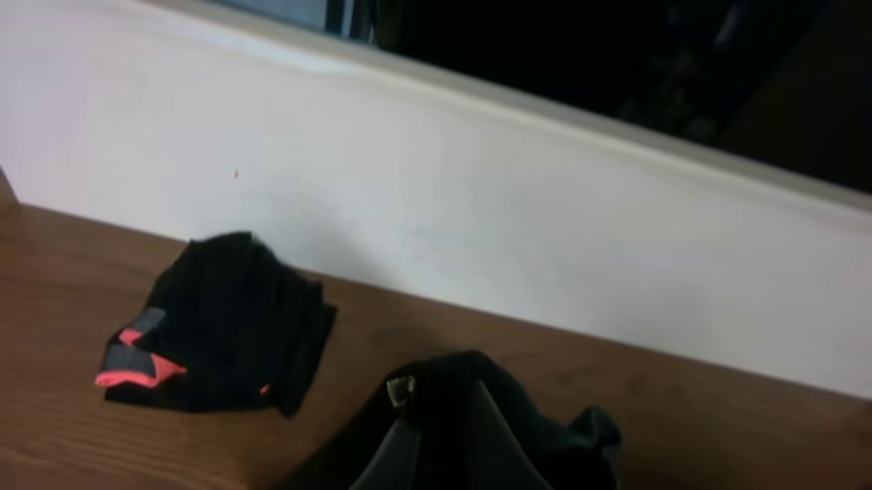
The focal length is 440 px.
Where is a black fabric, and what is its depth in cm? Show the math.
Location: (247, 324)
Edge pixels: (146, 302), (312, 374)
Size in pixels = sqrt((312 - 146)^2 + (374 - 302)^2) = 181 px
Physical size ≈ 22.5 cm
Distance from the camera = focal length * physical size / size in pixels = 440 * 22.5 / 181 = 54.7 cm
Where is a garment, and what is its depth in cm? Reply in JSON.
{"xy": [485, 453], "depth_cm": 6.3}
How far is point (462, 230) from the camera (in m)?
0.672
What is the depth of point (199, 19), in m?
0.501
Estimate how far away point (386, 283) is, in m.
0.767
